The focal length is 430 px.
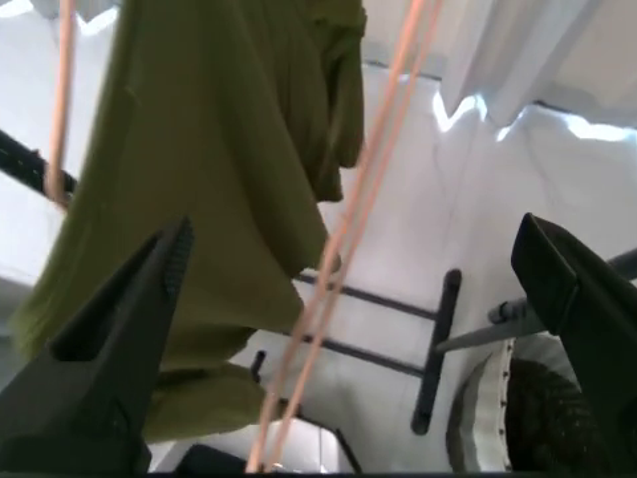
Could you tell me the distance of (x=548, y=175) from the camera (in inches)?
46.71

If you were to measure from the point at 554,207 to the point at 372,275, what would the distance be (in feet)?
1.76

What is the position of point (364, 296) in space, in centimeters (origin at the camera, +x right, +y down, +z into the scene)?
(11.9, 15.0, 111.9)

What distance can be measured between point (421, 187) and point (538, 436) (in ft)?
2.22

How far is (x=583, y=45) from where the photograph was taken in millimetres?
995

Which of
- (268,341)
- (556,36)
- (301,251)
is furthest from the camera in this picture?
(268,341)

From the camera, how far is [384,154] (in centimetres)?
123.7

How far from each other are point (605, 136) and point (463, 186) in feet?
1.48

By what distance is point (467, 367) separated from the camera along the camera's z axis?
1.05 meters

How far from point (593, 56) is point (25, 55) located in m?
1.70

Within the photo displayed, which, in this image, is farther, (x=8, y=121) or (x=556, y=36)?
(x=8, y=121)

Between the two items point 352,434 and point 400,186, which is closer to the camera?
point 352,434

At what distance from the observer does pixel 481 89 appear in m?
1.14

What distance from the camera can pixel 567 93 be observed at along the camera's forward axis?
1.15 meters

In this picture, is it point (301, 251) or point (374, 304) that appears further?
point (374, 304)

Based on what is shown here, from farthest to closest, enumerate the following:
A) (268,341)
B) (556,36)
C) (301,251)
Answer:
(268,341) → (556,36) → (301,251)

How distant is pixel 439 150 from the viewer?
1.22 m

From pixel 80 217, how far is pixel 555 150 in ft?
4.25

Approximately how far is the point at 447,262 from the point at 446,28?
0.61m

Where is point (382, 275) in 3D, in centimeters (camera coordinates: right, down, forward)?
(17.1, 9.6, 113.7)

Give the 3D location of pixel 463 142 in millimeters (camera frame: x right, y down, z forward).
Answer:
(415, -275, 1218)

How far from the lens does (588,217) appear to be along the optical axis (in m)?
1.15

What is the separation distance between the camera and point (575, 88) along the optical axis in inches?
44.34
